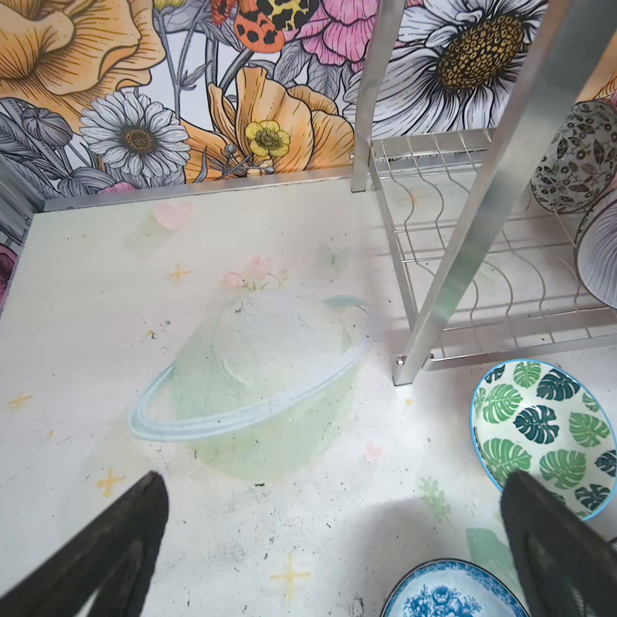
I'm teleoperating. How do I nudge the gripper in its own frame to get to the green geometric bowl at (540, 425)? right 20.2 centimetres / down 16.9 centimetres / forward 18.7 centimetres
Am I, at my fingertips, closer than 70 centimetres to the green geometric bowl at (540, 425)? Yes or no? yes
